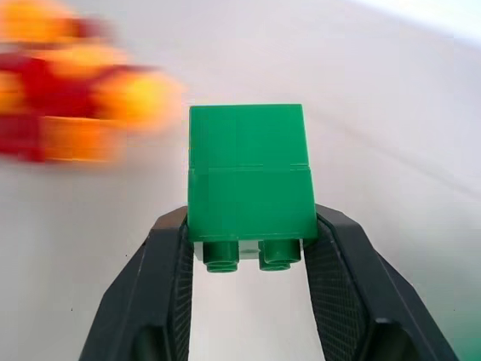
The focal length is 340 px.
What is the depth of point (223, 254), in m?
0.085
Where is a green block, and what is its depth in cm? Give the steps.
Pixel: (251, 184)
Edge pixels: (188, 190), (312, 185)
Span in the image = √((312 − 188)² + (190 − 185)²) = 124 px
Physical span ≈ 3.2 cm
Distance from the camera = focal length × physical span / span in the image = 340 × 3.2 / 124 = 8.8 cm
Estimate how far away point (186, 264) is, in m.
0.078
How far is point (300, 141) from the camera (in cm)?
9.2
